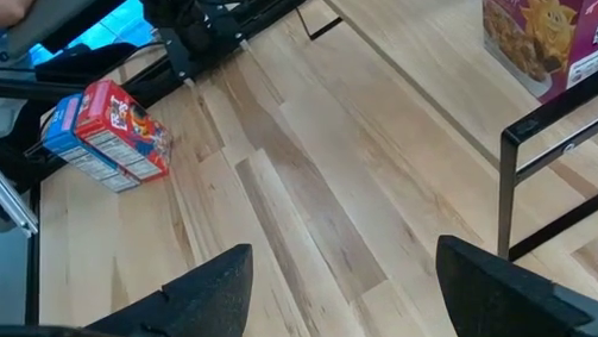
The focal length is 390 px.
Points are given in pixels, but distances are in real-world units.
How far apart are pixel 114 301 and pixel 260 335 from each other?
0.21 meters

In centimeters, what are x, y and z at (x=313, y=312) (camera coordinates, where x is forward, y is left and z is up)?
(35.7, -1.4, -13.6)

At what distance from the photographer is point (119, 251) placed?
1.634 ft

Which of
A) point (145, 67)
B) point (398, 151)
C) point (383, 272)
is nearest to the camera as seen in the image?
point (383, 272)

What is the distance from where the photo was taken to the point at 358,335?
0.33 metres

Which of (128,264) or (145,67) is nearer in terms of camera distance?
(128,264)

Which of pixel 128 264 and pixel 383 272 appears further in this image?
pixel 128 264

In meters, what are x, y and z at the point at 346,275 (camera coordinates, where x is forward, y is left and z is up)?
(0.364, -0.046, -0.103)

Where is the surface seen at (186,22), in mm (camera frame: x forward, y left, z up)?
(578, 166, 215)

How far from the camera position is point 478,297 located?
8.0cm

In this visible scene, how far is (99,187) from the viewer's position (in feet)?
1.92

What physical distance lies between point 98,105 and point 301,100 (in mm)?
248

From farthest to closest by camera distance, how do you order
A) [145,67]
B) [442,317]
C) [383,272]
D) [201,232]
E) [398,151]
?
[145,67] > [201,232] > [398,151] > [383,272] > [442,317]

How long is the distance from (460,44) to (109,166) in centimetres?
44.4

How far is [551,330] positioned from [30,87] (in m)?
0.68

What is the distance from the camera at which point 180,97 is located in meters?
0.63

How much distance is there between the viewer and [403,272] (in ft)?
1.13

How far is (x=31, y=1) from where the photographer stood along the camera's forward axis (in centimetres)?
92.7

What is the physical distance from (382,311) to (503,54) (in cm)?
22.6

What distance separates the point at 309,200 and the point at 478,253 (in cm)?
34.0

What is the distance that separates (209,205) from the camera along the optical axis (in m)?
0.48

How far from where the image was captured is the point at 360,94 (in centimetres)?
48.0
